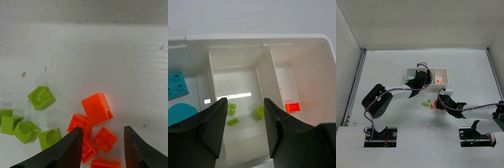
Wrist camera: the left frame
Would a move to the left bring the gripper in line with the lime green plastic bricks at (41, 97)? Reply YES or NO.
YES.
How far away from the fingertips is the small orange plastic bricks at (97, 108)? Round it.
~2cm.
what is distance of the lime green plastic bricks at (41, 97) to the camera
Round it.
~17cm.
